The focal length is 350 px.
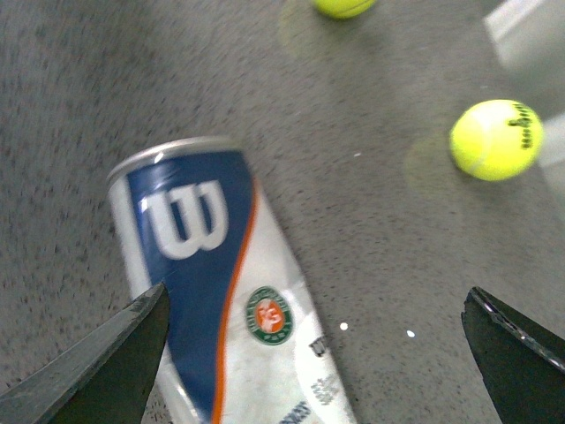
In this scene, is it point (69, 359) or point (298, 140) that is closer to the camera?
point (69, 359)

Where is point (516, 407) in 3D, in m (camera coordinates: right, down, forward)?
(0.054, 0.044, 0.081)

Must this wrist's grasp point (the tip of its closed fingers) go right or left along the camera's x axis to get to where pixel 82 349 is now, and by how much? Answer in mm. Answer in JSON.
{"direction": "left", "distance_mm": 49}

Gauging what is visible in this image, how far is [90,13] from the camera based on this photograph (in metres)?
0.24

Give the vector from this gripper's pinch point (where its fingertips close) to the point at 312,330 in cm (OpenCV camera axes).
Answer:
(0.8, 4.1, 9.3)

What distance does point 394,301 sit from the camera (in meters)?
0.27

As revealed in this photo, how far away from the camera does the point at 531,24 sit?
14.47 inches

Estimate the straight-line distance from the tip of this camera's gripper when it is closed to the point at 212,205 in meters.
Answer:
0.08

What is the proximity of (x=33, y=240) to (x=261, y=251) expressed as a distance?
0.410 ft

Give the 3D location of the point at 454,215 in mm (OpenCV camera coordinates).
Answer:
(155, 0, 317)

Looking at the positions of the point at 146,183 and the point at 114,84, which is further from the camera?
the point at 114,84

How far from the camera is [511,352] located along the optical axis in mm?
81

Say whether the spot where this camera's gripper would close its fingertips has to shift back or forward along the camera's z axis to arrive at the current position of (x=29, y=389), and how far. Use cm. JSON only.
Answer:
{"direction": "back", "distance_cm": 3.9}

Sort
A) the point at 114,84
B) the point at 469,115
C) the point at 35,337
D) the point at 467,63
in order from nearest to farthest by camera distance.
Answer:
the point at 35,337 < the point at 114,84 < the point at 469,115 < the point at 467,63

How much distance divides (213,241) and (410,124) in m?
0.24

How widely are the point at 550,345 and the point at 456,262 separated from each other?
0.25 metres

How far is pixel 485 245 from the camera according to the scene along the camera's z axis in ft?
1.05

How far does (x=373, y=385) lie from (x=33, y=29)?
32.5 cm

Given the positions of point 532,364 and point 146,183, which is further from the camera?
point 146,183

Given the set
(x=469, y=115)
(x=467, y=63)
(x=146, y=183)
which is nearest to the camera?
(x=146, y=183)

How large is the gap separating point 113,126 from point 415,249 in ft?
0.80

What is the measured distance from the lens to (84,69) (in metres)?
0.23

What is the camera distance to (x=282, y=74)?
285 millimetres

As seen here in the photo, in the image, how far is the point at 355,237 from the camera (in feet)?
0.89

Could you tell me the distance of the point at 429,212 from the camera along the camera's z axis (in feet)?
1.00

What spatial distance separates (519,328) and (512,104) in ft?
0.90

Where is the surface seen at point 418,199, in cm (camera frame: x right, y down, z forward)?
(11.8, -1.5, 30.5)
